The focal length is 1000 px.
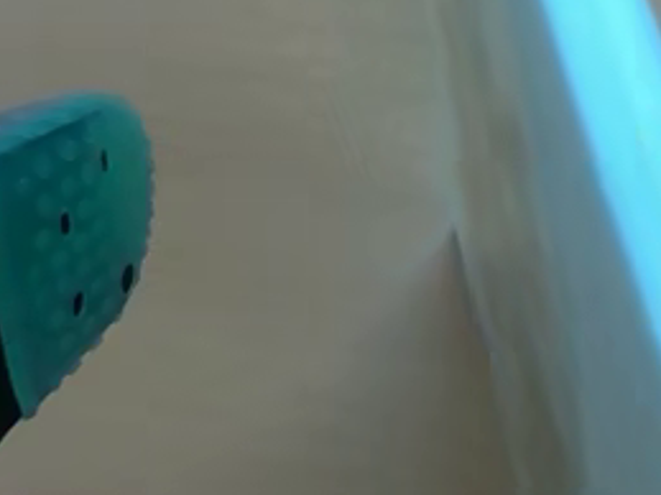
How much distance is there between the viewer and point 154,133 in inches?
9.53

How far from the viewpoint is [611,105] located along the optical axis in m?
0.07

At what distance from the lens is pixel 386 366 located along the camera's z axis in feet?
0.69

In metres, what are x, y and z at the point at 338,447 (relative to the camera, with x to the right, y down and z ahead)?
(0.002, 0.039, 0.206)

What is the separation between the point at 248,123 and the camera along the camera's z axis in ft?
0.78

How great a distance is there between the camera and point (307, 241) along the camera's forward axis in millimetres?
224

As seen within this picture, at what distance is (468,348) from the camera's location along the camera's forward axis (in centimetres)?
20.8

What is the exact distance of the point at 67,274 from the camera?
0.426 ft

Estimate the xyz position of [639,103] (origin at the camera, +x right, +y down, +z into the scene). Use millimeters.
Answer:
(23, -10, 70)

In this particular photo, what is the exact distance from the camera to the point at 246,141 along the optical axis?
236 mm

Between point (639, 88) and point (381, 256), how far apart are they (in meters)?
0.15

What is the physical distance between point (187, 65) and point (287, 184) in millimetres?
43

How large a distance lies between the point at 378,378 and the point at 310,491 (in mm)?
25

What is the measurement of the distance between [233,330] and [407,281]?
0.04 m

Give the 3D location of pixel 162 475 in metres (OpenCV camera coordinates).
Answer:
(-0.032, 0.044, 0.211)

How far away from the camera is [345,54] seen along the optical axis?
0.787 ft
